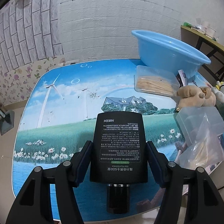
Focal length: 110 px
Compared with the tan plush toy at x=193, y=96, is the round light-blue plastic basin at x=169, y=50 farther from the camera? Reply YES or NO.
YES
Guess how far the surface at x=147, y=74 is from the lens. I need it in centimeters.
The z-distance from the camera to the surface at x=147, y=74 is 19 centimeters.
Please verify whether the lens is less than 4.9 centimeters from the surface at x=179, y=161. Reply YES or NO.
NO
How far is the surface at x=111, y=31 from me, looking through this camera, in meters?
In camera coordinates, the surface at x=111, y=31 has a depth of 0.55 meters.
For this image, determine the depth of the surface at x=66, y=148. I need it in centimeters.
Relative to the camera, the surface at x=66, y=148 sits at a depth of 13 centimeters.
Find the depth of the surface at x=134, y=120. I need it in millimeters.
From the lens, the surface at x=134, y=120 is about 123 millimeters away.
